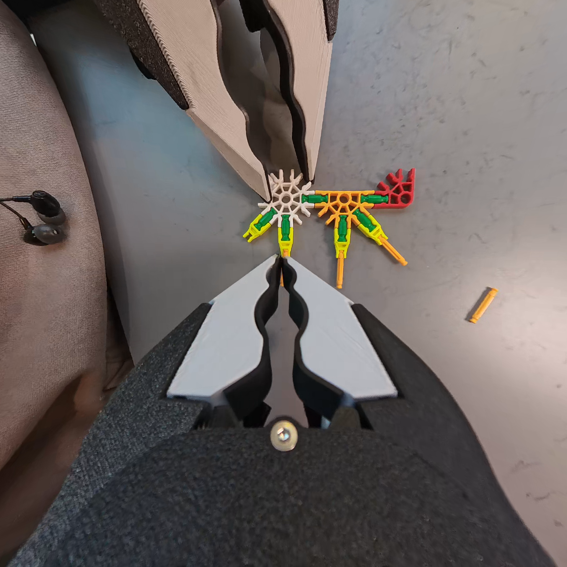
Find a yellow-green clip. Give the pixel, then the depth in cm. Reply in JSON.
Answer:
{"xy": [285, 242], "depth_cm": 16.0}

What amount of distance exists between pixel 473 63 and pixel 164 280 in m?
0.247

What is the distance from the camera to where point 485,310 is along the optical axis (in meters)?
0.156

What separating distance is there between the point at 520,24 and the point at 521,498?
11.94 inches

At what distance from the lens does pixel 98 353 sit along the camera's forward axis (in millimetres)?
156

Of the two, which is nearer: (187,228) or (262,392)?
(262,392)

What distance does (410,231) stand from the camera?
157mm

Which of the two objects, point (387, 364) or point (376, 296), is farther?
point (376, 296)

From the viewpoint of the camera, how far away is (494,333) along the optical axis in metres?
0.157

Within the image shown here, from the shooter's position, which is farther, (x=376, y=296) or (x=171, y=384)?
(x=376, y=296)

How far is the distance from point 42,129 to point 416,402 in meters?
0.239

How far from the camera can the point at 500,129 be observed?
0.487 feet

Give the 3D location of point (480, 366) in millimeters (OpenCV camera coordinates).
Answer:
(131, 55, 159)

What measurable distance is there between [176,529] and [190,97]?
0.459ft

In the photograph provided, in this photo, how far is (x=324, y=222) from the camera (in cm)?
16.2

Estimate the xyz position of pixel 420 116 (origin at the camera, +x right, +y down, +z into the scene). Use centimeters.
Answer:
(8.8, -10.7, 15.2)

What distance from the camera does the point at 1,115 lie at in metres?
0.138

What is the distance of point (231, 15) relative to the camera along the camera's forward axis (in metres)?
0.158
